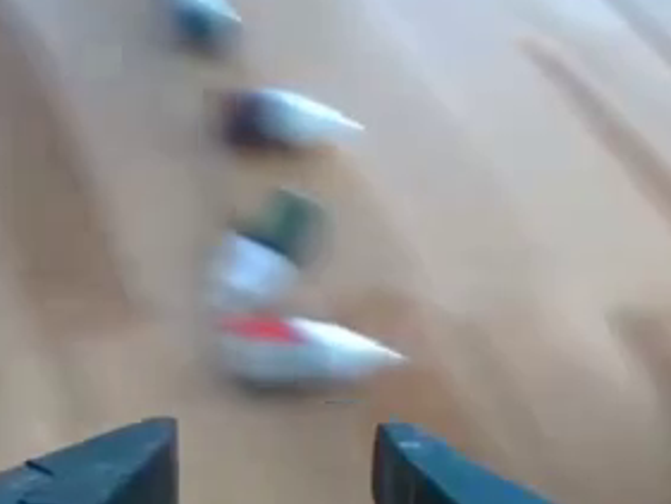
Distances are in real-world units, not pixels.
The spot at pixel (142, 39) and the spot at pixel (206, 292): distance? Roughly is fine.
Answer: 0.13 m.
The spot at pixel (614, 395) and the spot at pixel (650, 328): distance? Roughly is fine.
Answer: 0.03 m.
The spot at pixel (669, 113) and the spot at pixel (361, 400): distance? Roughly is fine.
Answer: 0.17 m.
